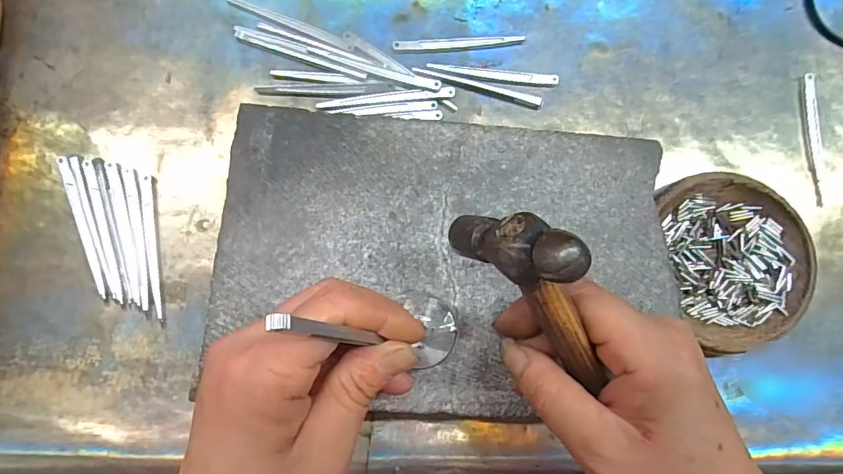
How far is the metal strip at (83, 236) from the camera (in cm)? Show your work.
Edges: (60, 156), (105, 300)
Real span ~ 9.2 cm
Apparent span = sqrt((105 - 60)**2 + (300 - 156)**2) = 151 px
Focal length ~ 470 px
Distance = focal length * real span / apparent span = 470 * 9.2 / 151 = 28.6 cm
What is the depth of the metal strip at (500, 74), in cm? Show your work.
Edges: (429, 68), (559, 80)
Real span ~ 8.8 cm
Apparent span = sqrt((559 - 429)**2 + (80 - 68)**2) = 131 px
Distance = focal length * real span / apparent span = 470 * 8.8 / 131 = 31.6 cm
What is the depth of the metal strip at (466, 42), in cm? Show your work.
Edges: (392, 47), (524, 40)
Real span ~ 9.0 cm
Apparent span = sqrt((524 - 392)**2 + (47 - 40)**2) = 132 px
Distance = focal length * real span / apparent span = 470 * 9.0 / 132 = 32.0 cm
